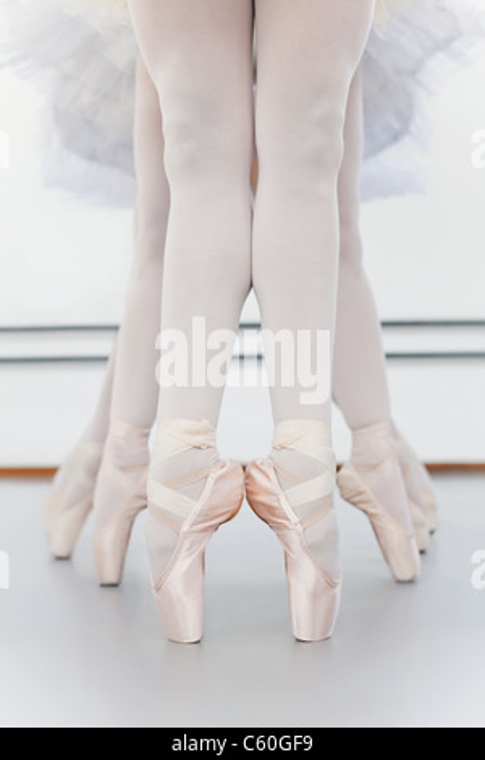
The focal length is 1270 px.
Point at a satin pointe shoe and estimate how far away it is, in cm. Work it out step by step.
Pixel: (303, 521)
Opposite edges: (290, 421), (319, 641)
Size in pixels = √((319 − 290)² + (641 − 421)²) = 222 px
Real size ≈ 22.1 cm
Distance = focal length × real size / size in pixels = 1270 × 22.1 / 222 = 126.4 cm
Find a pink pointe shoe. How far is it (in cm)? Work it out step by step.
Pixel: (188, 524)
Opposite edges: (177, 642), (198, 422)
Size in pixels = √((198 − 177)² + (642 − 422)²) = 221 px
Real size ≈ 21.9 cm
Distance = focal length × real size / size in pixels = 1270 × 21.9 / 221 = 125.9 cm
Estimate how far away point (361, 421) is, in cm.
154.7
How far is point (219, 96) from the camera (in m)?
1.28
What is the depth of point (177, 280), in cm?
128.9
